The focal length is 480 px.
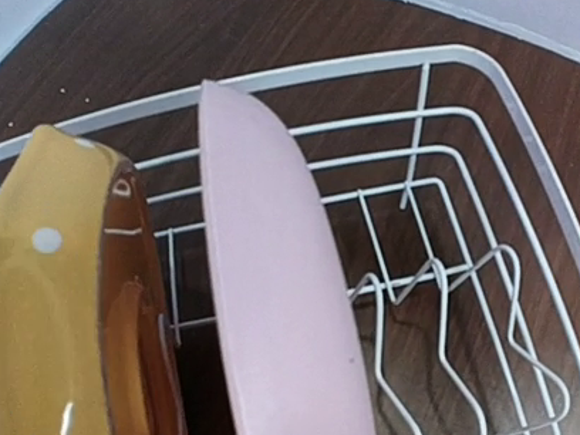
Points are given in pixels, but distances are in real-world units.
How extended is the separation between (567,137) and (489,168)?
8.1 centimetres

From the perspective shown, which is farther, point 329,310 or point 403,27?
point 403,27

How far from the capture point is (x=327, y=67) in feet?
0.699

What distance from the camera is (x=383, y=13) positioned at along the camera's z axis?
412 millimetres

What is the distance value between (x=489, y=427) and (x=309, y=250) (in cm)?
21.1

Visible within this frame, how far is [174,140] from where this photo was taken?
1.164ft

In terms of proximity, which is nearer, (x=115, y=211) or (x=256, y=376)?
(x=256, y=376)

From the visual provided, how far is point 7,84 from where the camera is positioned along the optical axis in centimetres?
42.5

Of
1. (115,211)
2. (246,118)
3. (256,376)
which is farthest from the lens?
(115,211)

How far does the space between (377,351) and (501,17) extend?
0.383m

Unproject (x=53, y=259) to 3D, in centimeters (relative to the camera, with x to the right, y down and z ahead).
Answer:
(-5.0, 0.8, 9.2)

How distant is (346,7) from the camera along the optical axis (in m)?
0.419

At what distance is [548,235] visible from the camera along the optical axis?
28.9 cm

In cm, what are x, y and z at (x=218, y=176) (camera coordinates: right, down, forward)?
(-1.3, -0.7, 8.4)

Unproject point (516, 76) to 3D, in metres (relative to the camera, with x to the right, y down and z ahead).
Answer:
(0.187, -0.124, 0.362)

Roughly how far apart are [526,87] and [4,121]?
46.5cm

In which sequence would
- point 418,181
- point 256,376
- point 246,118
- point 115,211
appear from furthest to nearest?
point 418,181 > point 115,211 > point 246,118 > point 256,376

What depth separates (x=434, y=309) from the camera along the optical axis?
0.885 feet

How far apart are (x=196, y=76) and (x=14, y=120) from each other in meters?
0.180

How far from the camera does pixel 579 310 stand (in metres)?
0.259

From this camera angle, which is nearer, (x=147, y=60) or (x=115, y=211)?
(x=115, y=211)

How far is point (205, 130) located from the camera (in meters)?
0.092

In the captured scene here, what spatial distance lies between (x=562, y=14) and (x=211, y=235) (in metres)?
0.476
